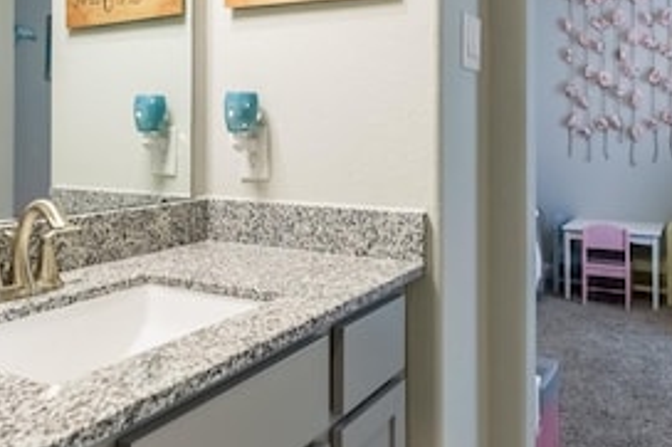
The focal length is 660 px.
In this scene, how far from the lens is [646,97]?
4.72 meters

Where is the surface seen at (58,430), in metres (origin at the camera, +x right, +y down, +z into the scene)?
(-0.27, 0.19, 0.66)

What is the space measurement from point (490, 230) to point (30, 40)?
1.17m

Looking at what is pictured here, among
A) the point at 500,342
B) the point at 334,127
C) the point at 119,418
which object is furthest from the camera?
the point at 500,342

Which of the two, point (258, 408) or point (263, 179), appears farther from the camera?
point (263, 179)

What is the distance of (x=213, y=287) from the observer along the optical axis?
1.26m

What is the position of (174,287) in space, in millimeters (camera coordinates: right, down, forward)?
(-315, 114, 1293)

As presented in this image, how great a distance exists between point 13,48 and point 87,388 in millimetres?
862

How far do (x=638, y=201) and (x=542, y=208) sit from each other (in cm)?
67

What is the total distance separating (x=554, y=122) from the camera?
5017 millimetres

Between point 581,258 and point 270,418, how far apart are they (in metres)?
4.05

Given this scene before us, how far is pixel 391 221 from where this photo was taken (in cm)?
142

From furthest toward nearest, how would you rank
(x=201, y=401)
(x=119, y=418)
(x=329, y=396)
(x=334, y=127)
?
(x=334, y=127) > (x=329, y=396) > (x=201, y=401) > (x=119, y=418)

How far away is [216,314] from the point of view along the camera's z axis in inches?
49.3

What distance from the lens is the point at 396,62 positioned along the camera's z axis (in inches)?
54.4

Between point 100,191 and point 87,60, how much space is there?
1.01 feet

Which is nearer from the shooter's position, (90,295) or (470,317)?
(90,295)

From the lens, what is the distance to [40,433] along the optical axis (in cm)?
65

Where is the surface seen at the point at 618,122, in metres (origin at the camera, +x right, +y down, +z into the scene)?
(2.04, -0.77, 4.81)

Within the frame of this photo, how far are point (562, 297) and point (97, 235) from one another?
3959mm

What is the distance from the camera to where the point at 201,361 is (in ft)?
2.79

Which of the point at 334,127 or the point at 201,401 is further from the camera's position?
the point at 334,127

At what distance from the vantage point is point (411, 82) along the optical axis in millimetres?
1371
